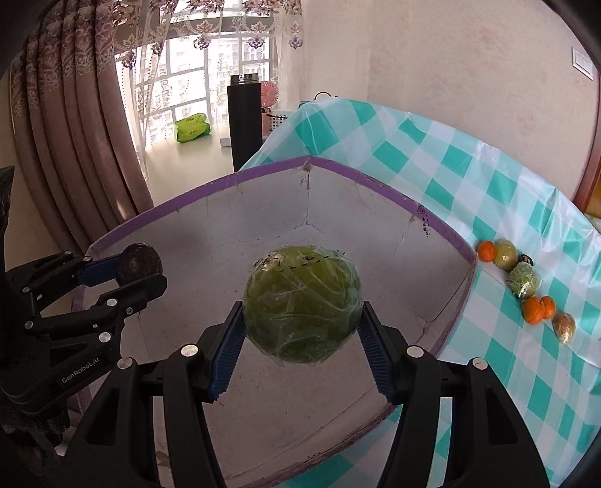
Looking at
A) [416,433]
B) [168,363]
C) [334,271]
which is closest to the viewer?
[416,433]

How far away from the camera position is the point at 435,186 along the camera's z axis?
1.211 ft

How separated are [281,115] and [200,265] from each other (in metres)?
0.563

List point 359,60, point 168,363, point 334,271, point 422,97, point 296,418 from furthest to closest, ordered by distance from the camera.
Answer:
point 422,97 > point 359,60 > point 296,418 > point 334,271 > point 168,363

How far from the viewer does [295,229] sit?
1.178 feet

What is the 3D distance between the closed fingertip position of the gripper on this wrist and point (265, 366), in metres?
0.124

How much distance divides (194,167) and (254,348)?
47.3 centimetres

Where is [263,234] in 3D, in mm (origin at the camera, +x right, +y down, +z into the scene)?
(-56, -22, 329)

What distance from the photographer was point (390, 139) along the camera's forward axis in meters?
0.387

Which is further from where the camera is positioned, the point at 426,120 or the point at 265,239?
the point at 426,120

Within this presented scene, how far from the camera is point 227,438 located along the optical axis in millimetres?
154

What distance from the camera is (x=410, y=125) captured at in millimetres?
412

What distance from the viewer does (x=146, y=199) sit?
593mm

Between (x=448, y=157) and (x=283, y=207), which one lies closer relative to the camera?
(x=283, y=207)

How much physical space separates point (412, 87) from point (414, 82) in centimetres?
2.6

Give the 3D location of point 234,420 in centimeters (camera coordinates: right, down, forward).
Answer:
(-6.5, 16.3, 16.8)

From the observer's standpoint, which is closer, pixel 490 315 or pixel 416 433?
pixel 416 433

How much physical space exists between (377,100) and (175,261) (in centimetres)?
81.8

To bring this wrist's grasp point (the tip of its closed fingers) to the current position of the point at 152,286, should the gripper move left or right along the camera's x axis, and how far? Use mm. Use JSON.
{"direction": "left", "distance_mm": 105}

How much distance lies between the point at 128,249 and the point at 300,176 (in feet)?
0.760

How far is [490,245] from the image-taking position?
0.301m

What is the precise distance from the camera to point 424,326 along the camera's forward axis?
23.5 centimetres

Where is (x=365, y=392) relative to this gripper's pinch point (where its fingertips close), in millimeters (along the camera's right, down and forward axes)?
(60, 104, 60)

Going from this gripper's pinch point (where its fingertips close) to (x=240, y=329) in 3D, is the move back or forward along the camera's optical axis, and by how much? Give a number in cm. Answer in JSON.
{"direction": "back", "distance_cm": 2.6}

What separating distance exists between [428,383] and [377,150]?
39.8cm

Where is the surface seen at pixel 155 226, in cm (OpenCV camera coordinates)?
(-16.3, -2.6, 22.0)

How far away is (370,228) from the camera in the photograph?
0.276 metres
